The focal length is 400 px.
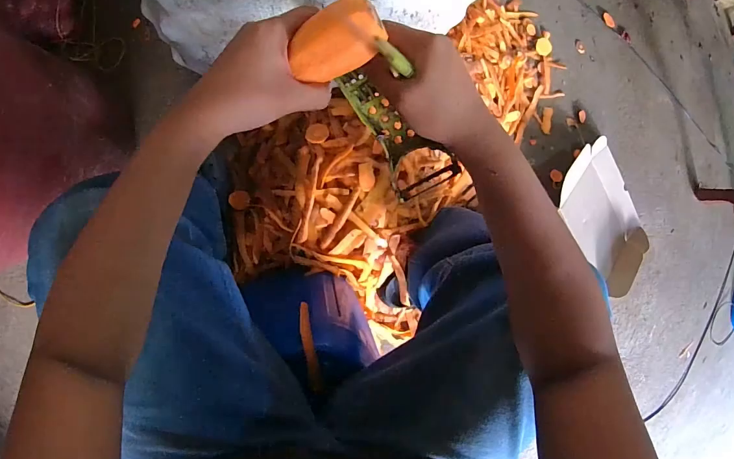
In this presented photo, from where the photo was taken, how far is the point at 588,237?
2.794ft

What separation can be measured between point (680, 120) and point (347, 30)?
1.24 m

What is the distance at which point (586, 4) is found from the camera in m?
0.83

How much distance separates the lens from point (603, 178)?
87.4 centimetres

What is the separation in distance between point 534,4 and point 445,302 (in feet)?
2.65

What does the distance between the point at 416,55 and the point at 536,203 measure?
132 millimetres

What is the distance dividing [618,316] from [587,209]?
0.37 meters

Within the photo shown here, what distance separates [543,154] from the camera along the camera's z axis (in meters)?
0.86

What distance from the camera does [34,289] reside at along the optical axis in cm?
25.1

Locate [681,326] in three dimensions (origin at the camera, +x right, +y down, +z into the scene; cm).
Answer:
(106.6, 32.6, 100.1)

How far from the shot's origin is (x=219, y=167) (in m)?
0.69

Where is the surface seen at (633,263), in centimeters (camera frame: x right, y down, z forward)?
(69.7, 9.0, 86.8)

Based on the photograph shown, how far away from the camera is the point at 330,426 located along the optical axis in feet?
1.32

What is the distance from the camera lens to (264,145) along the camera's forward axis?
738 mm

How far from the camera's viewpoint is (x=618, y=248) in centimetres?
89.5

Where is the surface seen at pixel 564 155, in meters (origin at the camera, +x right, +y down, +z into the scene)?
(0.476, -0.171, 0.861)
